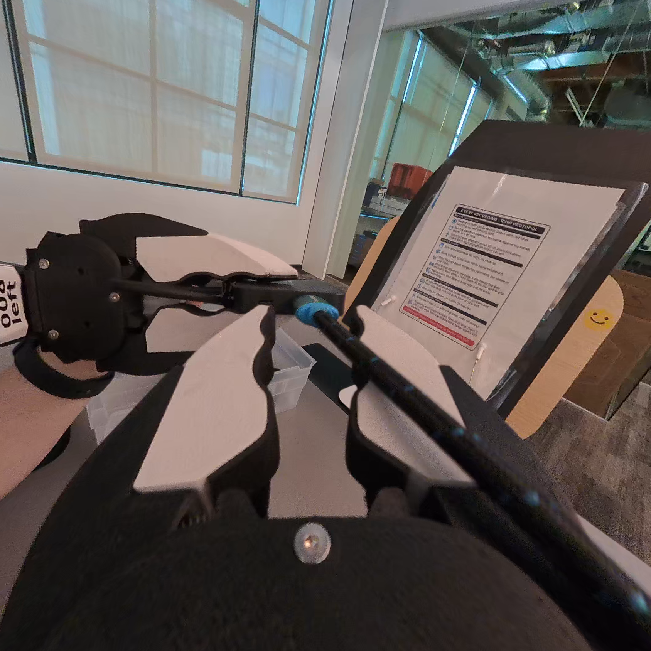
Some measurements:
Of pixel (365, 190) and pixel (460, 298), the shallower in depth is pixel (460, 298).
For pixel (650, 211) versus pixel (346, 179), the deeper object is pixel (346, 179).
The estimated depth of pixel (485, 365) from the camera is 0.41 m.
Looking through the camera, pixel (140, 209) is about 2.50 m away.
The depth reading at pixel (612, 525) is 1.41 m.
